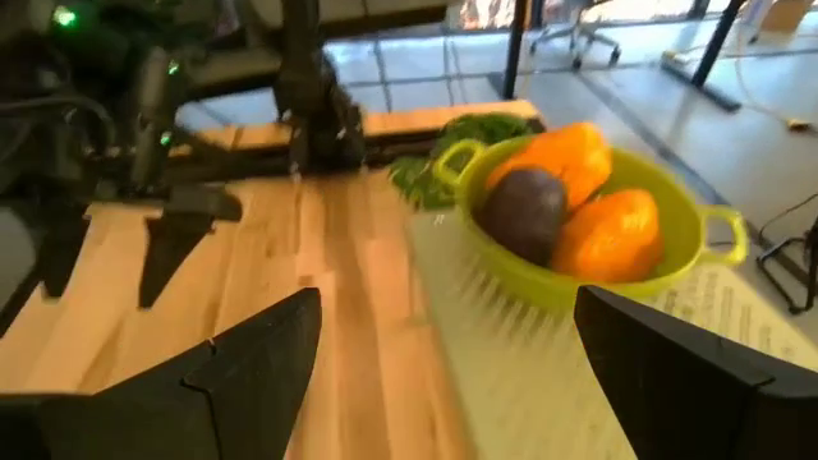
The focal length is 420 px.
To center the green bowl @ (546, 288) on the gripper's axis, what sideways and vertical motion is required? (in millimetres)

right by 59 mm, down by 52 mm

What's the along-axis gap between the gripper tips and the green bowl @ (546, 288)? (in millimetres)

105 mm

